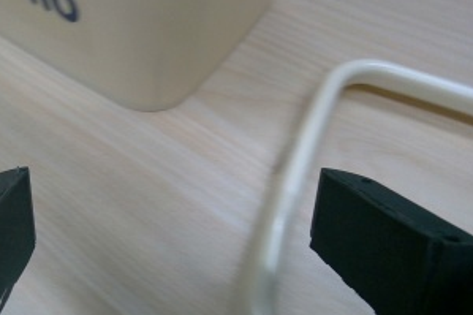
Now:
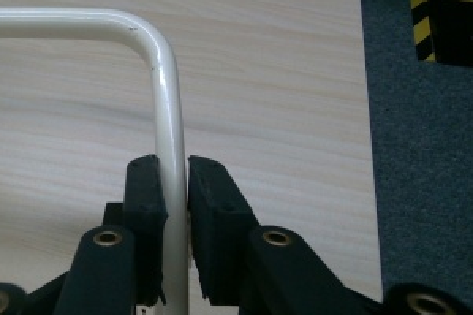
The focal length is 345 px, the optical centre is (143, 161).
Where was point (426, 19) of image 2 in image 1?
out of view
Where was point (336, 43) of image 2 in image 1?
out of view
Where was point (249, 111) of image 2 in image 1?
out of view
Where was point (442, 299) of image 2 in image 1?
on the gripper
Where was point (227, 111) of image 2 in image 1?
out of view
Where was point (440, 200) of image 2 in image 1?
out of view
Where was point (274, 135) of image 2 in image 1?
out of view
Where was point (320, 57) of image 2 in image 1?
out of view
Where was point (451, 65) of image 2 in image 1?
out of view
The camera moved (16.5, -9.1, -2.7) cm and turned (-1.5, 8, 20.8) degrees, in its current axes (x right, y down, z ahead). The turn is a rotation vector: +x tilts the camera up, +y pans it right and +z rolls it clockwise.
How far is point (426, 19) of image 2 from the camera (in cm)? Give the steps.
In image 1: out of view, so can't triangulate
Estimated depth ≈ 117.5 cm
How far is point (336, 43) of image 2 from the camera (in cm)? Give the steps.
In image 1: out of view, so can't triangulate
Estimated depth ≈ 26.2 cm
